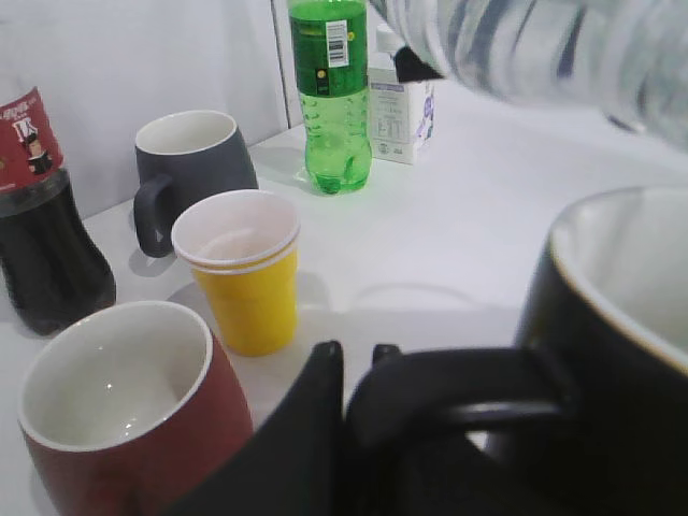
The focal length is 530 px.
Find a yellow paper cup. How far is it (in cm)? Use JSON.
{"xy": [242, 274], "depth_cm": 27.8}
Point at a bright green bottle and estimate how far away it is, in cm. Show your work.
Location: (334, 102)
Opposite edges: (299, 97), (368, 95)
Size in the image = sqrt((368 - 299)^2 + (97 - 95)^2) = 69 px
Actual size ≈ 5.7 cm
Depth = focal length * actual size / size in the image = 530 * 5.7 / 69 = 43.8 cm
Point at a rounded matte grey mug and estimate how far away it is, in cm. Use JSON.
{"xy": [191, 173], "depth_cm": 38.2}
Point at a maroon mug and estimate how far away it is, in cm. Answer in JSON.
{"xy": [119, 413], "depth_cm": 25.5}
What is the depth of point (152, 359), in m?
0.26
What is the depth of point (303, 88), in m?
0.43
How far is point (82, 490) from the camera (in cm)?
19.4
